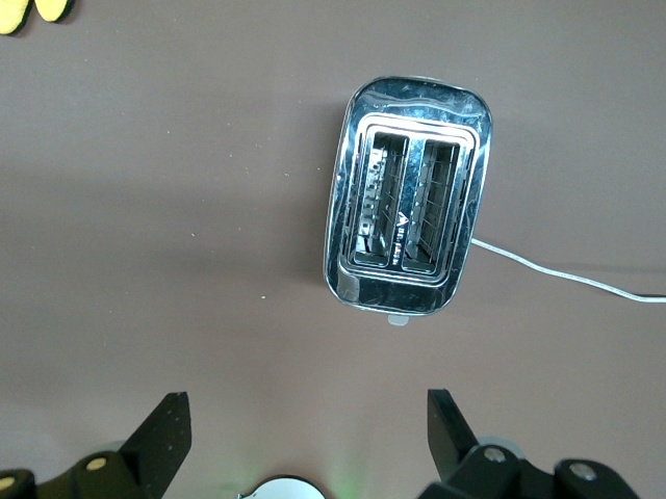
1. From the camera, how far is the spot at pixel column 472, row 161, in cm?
40.7 cm.
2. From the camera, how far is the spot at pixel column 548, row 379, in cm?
65.3 cm.
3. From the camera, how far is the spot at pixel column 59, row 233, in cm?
62.2 cm.
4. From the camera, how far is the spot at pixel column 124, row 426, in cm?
70.3 cm.
